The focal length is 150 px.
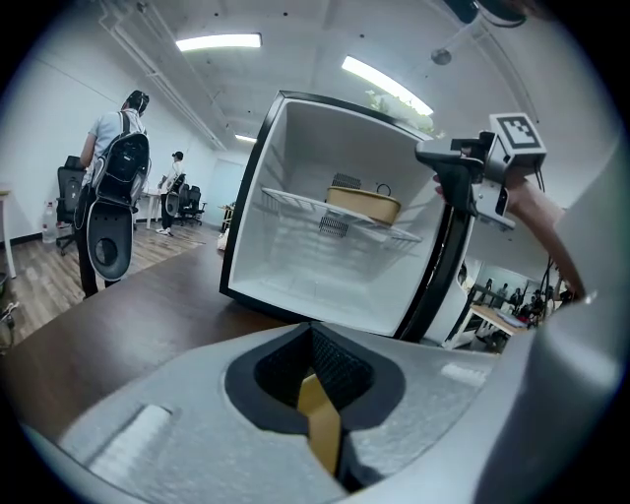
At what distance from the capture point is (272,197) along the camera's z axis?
1.132 ft

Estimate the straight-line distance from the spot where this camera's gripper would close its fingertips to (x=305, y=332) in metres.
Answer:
0.021

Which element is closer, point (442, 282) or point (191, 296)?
point (442, 282)

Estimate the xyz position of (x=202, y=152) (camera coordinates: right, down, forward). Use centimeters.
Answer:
(-321.7, -286.0, 329.6)

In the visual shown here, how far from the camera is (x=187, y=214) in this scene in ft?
11.714

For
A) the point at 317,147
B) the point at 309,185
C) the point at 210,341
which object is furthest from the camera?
the point at 309,185

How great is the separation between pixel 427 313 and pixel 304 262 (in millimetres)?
361

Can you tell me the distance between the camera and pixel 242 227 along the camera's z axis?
0.871ft

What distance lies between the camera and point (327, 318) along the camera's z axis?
286mm

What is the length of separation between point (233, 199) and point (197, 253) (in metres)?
4.431

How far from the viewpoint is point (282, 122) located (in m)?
0.248

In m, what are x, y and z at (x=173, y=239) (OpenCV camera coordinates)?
(-2.596, -0.184, 2.191)

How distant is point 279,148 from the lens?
0.934 ft

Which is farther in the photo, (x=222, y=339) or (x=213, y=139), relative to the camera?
(x=213, y=139)

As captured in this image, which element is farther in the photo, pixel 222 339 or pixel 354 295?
pixel 354 295

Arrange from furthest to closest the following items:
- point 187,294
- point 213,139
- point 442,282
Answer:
point 213,139 > point 187,294 > point 442,282

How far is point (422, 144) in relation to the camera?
172 mm

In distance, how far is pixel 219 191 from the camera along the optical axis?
13.322ft

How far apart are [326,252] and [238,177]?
188.94 inches

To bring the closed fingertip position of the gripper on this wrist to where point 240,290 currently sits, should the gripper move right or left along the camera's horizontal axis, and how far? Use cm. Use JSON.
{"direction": "left", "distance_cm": 15.7}

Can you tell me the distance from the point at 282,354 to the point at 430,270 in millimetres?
317

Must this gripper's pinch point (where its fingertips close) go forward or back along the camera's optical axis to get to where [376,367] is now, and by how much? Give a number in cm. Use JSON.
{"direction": "back", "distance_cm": 6.2}

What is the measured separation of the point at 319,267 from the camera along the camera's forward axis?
0.482 metres

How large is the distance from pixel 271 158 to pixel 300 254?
29.2cm

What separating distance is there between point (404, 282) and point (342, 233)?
0.770 feet

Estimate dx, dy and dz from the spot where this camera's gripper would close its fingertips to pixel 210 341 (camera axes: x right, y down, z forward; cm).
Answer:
(-17.5, 9.7, 8.2)

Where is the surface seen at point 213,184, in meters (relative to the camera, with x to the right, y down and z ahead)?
(-3.160, -2.077, 4.014)
